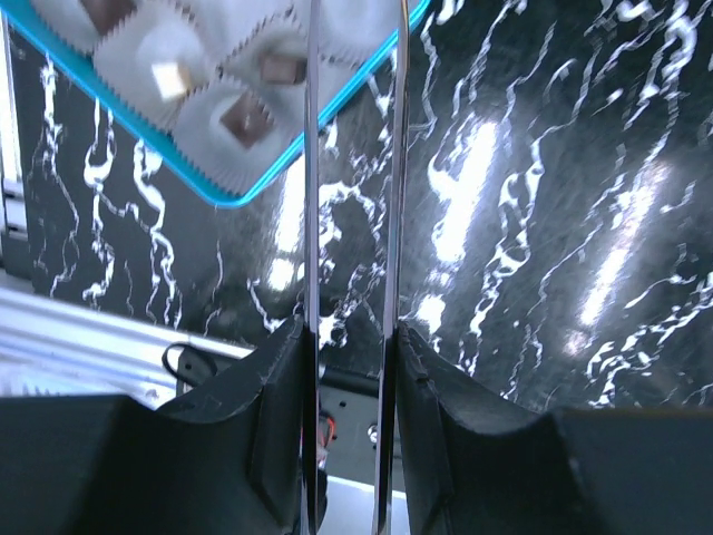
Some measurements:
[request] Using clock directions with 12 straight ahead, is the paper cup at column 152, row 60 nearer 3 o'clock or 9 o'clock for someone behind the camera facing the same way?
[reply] 9 o'clock
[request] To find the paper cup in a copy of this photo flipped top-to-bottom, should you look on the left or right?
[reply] left
